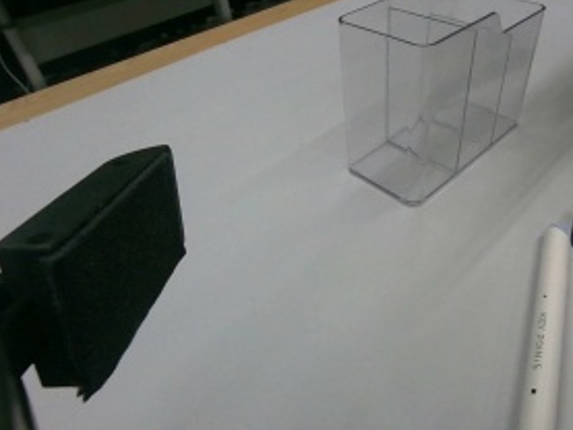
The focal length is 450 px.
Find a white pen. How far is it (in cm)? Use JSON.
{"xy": [538, 397], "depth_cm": 17.2}
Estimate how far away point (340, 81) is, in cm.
40.4
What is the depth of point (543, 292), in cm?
20.9
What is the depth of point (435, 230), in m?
0.258
